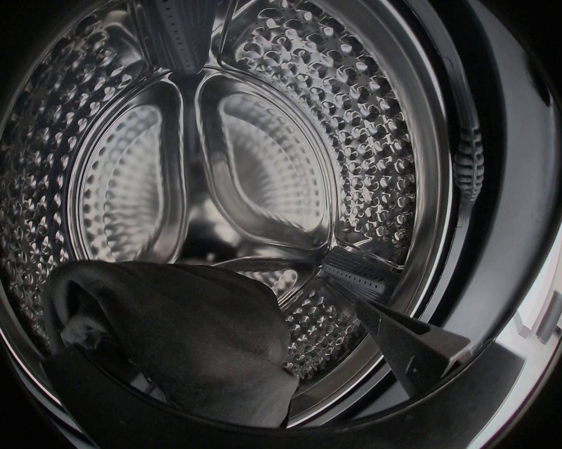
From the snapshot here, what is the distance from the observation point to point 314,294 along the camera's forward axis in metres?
0.285

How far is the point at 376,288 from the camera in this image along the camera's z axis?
0.587 ft

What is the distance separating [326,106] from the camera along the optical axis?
0.174 m

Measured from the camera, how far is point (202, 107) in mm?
175

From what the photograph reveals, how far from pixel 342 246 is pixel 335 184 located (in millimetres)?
122

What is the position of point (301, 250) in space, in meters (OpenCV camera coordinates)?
(0.040, 0.050, 0.284)

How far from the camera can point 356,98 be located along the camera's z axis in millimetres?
139

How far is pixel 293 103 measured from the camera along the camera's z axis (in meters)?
0.196

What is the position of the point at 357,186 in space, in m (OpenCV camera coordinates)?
(0.126, -0.063, 0.230)

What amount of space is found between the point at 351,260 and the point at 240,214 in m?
0.201

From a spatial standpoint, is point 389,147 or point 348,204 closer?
point 389,147

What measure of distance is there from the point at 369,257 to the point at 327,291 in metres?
0.103

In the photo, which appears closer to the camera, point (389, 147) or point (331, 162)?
point (389, 147)

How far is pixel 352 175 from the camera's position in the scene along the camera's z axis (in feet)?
0.753

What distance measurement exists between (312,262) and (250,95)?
0.318 meters

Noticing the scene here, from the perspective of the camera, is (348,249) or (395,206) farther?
(348,249)

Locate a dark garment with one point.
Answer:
[193,338]

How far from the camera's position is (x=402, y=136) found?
0.423 ft
